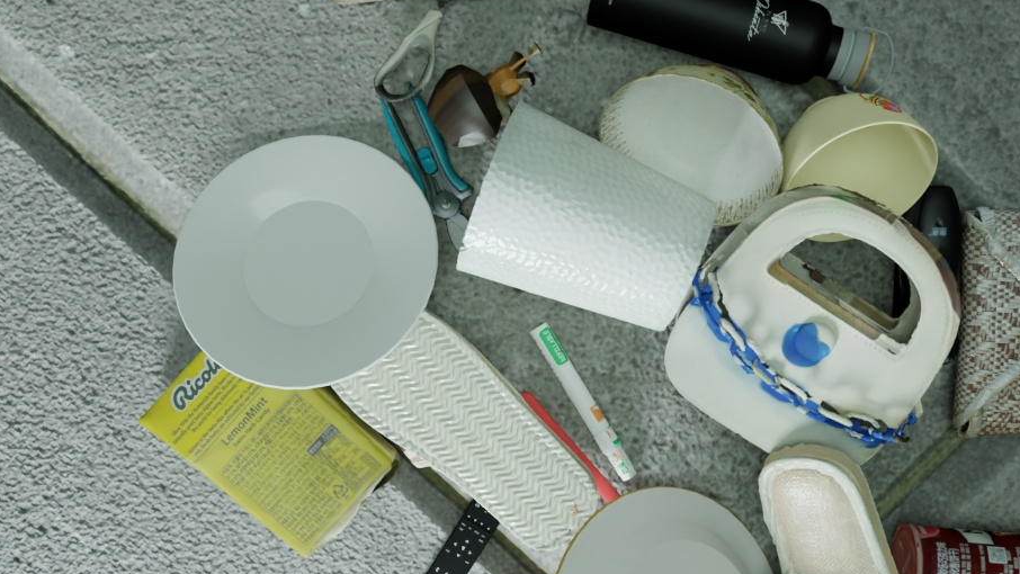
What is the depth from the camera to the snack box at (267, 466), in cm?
84.4
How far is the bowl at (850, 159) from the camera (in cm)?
78.0
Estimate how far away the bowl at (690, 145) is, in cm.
77.4
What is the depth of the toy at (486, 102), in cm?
79.0
